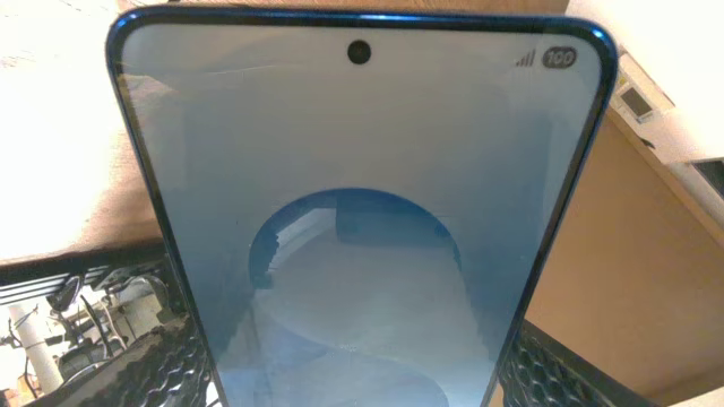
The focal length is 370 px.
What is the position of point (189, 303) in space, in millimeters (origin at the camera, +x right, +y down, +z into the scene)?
(-38, 22, 80)

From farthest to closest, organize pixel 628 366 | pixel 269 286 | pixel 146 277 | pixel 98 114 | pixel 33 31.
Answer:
pixel 628 366 → pixel 146 277 → pixel 98 114 → pixel 33 31 → pixel 269 286

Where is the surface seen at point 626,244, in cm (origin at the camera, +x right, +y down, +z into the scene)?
(57.6, 8.8, 79.5)

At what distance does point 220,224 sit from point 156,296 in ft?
1.840

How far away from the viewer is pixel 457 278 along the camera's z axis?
7.4cm

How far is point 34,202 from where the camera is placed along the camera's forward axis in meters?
0.322

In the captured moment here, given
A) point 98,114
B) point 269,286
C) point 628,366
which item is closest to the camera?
point 269,286

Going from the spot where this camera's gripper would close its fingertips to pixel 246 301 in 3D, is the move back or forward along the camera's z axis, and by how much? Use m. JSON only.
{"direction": "back", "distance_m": 0.017}

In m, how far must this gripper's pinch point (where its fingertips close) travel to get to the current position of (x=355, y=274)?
0.029

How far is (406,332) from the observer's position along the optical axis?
83mm

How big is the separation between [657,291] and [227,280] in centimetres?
97.9

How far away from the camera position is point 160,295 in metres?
0.542

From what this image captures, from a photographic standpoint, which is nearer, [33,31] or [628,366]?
[33,31]

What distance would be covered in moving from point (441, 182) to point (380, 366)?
0.171 feet

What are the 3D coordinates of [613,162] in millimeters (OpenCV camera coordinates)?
(553, -93, 803)

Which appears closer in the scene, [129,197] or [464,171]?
[464,171]

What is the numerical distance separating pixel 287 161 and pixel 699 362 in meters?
1.051

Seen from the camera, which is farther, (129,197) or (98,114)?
(129,197)

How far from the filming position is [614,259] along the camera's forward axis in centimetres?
80.0

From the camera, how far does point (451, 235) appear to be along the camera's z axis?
6.9 cm

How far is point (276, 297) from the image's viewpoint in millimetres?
78

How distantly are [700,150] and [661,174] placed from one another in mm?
162

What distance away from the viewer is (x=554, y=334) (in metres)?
0.833

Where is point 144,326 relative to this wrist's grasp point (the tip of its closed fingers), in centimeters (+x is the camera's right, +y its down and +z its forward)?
(-31.4, 14.2, 43.0)

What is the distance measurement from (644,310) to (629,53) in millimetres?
538

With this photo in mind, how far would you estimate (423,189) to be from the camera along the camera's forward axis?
0.209 ft

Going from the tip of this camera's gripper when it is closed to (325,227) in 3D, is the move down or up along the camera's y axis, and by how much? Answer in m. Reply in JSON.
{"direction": "up", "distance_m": 0.029}
